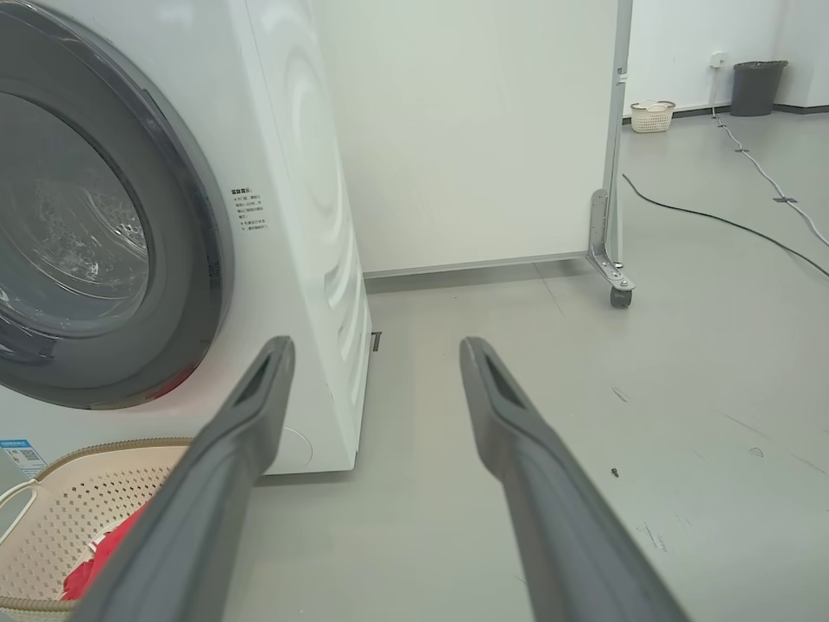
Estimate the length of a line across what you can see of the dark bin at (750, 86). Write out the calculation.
True size ≈ 20.7 cm
Endpoints: (733, 85), (776, 90)
Apparent size = √((776 − 733)² + (90 − 85)²) = 43 px
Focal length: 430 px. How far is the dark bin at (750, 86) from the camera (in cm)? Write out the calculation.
Distance = focal length × true size ÷ apparent size = 430 × 20.7 ÷ 43 = 207.0 cm
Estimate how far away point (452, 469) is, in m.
0.623
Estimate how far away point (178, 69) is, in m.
0.361
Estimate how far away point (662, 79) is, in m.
2.289
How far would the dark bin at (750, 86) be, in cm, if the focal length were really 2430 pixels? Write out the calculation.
Distance = focal length × true size ÷ apparent size = 2430 × 20.7 ÷ 43 = 1169.8 cm
